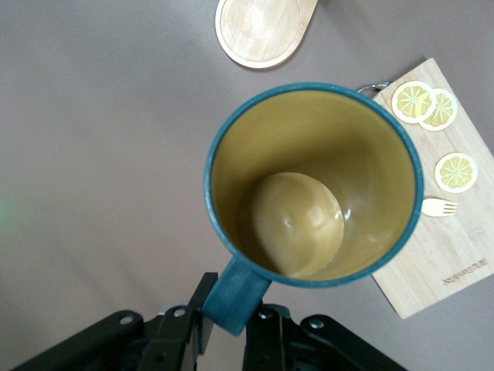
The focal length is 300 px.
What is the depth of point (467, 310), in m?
0.480
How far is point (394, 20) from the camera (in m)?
0.435
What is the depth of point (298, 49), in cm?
45.4
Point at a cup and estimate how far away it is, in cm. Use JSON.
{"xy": [321, 131], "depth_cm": 13.9}
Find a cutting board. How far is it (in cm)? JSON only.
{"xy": [259, 32], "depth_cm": 44.9}
